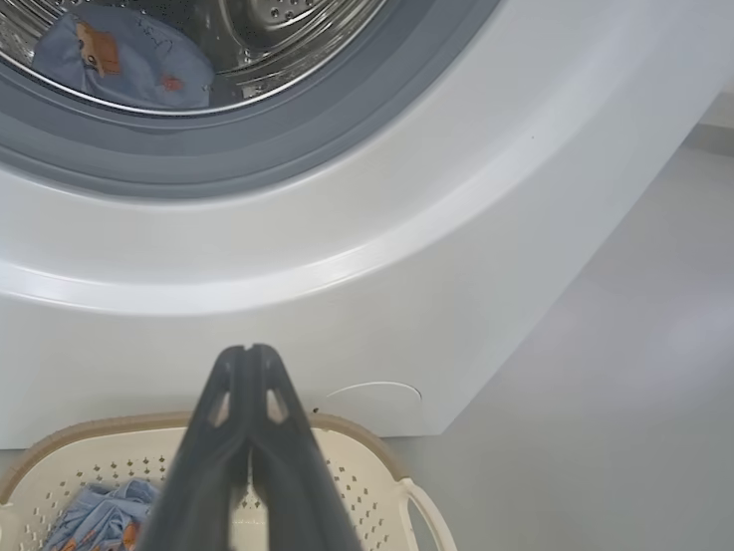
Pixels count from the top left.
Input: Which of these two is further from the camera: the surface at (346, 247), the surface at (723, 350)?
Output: The surface at (723, 350) sits farther back.
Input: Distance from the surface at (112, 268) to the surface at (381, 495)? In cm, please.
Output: That's roughly 25.6 cm.
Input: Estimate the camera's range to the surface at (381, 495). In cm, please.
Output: 37.6 cm or so.
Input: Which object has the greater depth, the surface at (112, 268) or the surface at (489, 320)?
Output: The surface at (489, 320) is farther.
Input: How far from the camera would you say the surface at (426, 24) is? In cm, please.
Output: It's 22.9 cm away.
